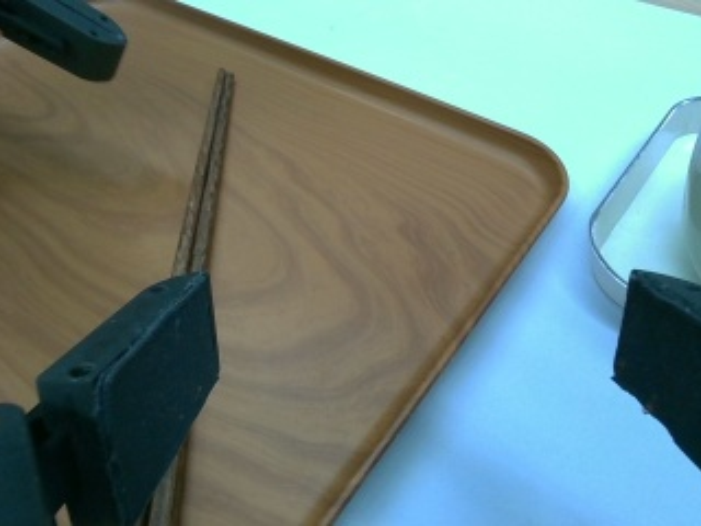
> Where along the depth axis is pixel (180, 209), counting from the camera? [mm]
Around 220 mm
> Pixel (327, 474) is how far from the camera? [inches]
Around 5.6 in
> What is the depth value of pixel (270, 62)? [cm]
Around 30.0 cm
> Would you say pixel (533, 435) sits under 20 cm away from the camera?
Yep
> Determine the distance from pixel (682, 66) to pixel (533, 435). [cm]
Around 26.5 cm
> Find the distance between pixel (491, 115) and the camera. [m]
Around 0.259 m
